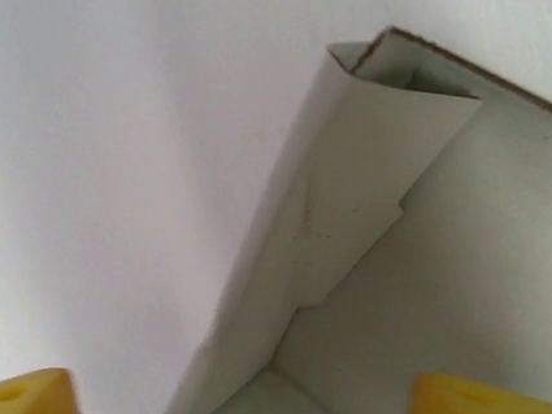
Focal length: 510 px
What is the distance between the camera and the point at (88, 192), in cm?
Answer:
17.5 centimetres
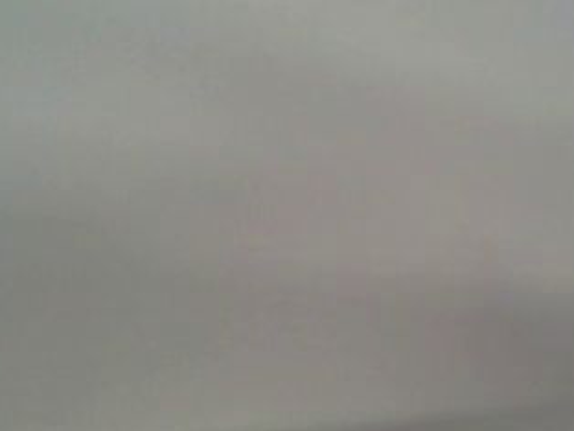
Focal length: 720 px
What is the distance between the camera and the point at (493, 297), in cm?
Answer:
35.4 centimetres
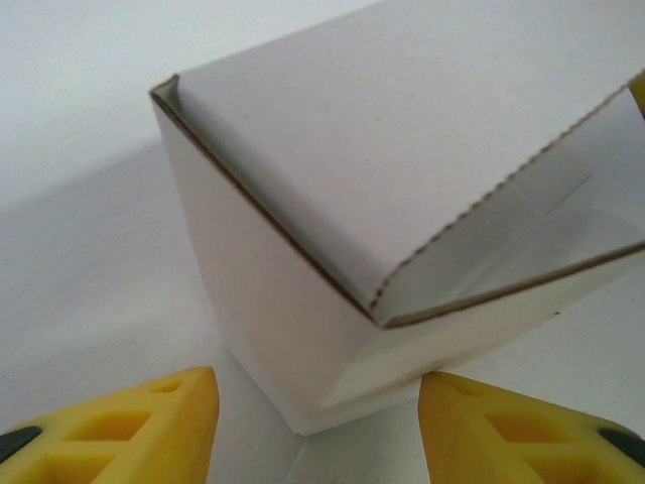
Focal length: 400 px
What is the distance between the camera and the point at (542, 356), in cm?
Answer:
15.4 centimetres
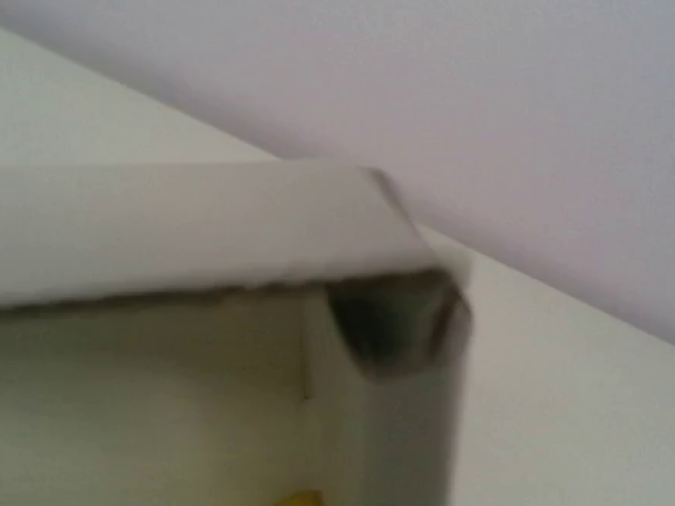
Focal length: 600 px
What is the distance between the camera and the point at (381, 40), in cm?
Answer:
46.2 centimetres
